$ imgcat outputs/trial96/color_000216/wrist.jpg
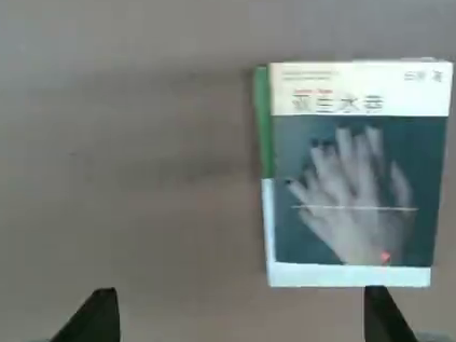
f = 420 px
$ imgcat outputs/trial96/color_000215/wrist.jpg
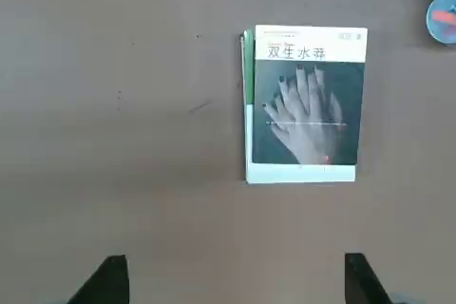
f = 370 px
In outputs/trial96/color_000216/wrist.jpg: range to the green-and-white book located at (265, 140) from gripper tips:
27.9 cm.
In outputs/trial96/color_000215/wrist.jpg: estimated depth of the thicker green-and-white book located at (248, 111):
57.3 cm.
